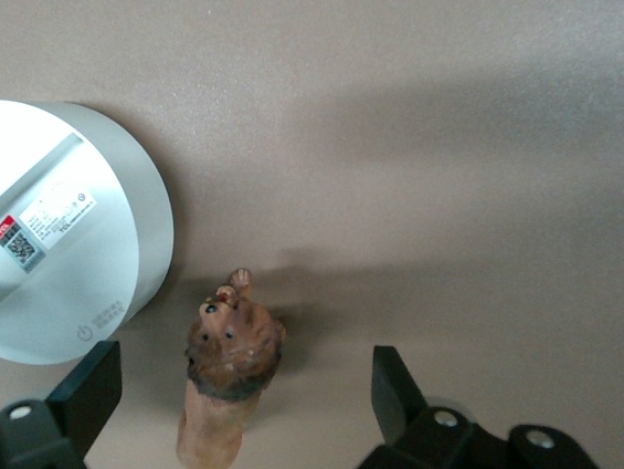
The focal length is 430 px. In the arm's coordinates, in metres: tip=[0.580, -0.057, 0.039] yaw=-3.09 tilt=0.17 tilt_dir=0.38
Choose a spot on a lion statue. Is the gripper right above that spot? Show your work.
Lion statue: at (233, 356)
Where the gripper would land: (247, 370)
Offset right in the picture: about 0.001 m
Offset up in the picture: about 0.018 m
Picture right, in the arm's axes = (cos(yaw), sin(yaw)) = (cos(-3.09), sin(-3.09)) = (-0.999, -0.052)
Picture up, in the arm's axes = (-sin(yaw), cos(yaw)) = (0.052, -0.999)
Move = offset right * picture right + offset up * picture up = 0.001 * (-0.999, -0.052) + 0.018 * (0.052, -0.999) = (0.000, -0.018) m
Target = tip + move = (0.580, -0.057) + (0.000, -0.018) = (0.580, -0.075) m
Length of the move = sqrt(0.000^2 + (-0.018)^2) = 0.018 m
Lined up (within 0.02 m)? 0.018 < 0.02, so yes
